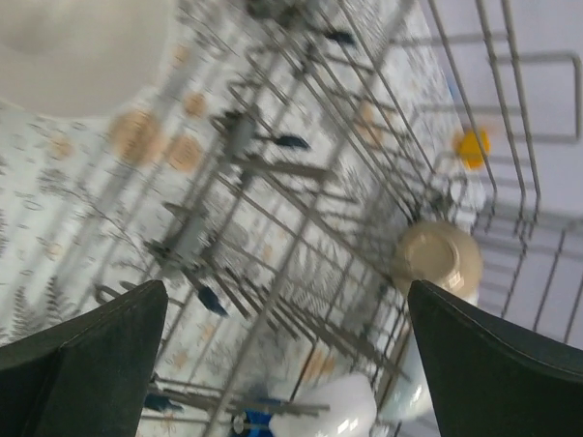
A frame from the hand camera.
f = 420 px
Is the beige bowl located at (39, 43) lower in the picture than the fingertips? No.
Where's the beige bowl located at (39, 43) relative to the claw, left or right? Left.
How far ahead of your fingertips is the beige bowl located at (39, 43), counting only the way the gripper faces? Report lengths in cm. Around 15.5 cm.
